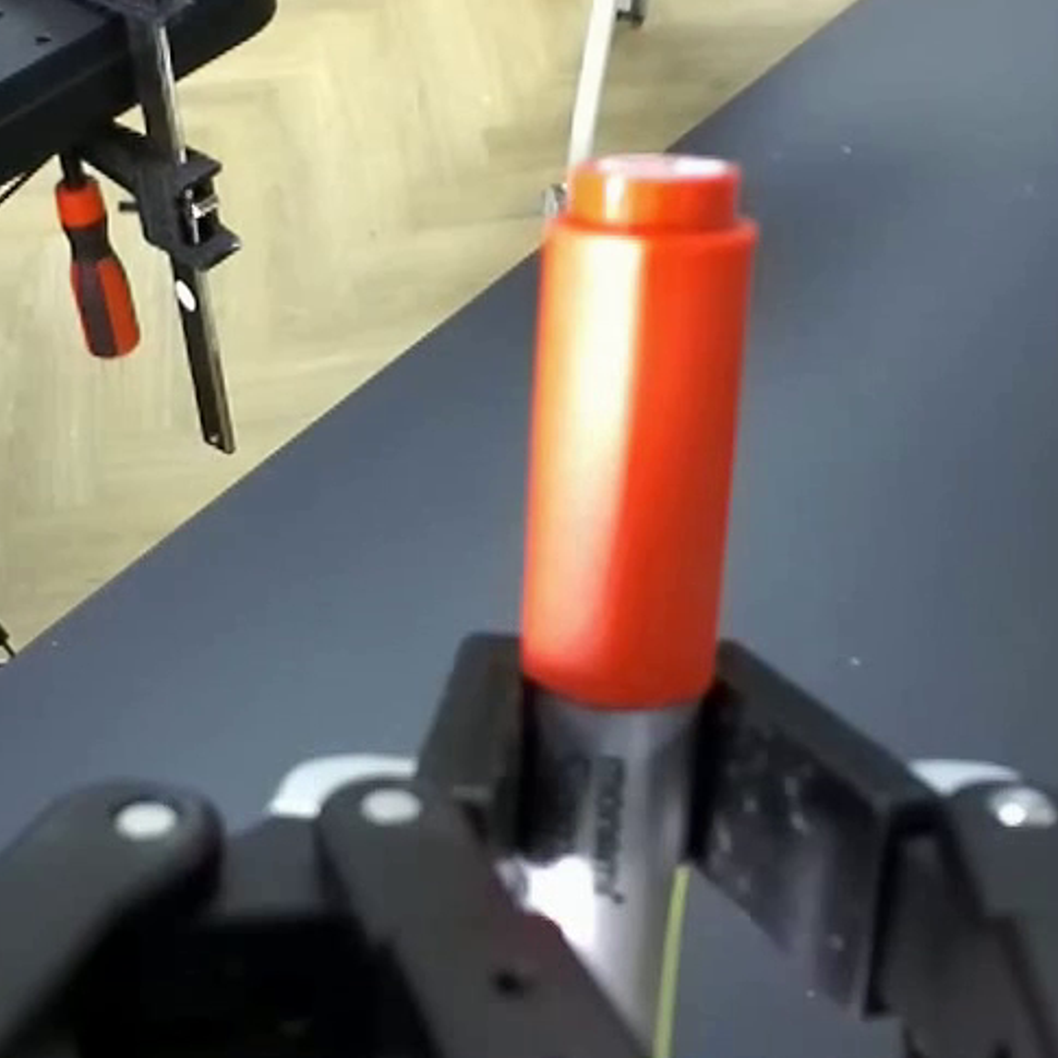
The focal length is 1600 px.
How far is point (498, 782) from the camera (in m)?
0.135
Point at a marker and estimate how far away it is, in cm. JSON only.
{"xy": [648, 241], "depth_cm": 13.9}
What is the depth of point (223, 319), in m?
1.767
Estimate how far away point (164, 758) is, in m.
0.449
